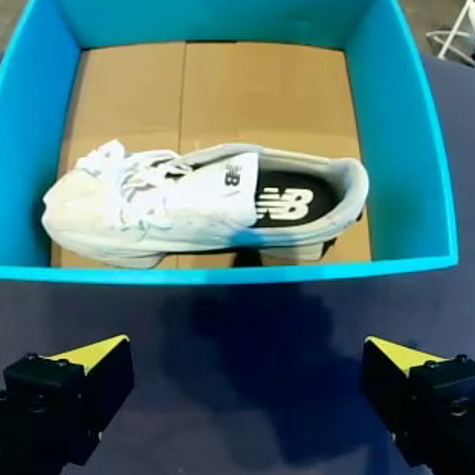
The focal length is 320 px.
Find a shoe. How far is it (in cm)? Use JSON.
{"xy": [124, 210], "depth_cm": 23.4}
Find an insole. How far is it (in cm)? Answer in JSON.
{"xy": [290, 200], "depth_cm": 28.8}
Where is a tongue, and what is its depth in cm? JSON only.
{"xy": [216, 190], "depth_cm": 21.7}
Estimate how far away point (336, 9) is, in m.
0.302
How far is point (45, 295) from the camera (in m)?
0.299
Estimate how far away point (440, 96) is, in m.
0.396
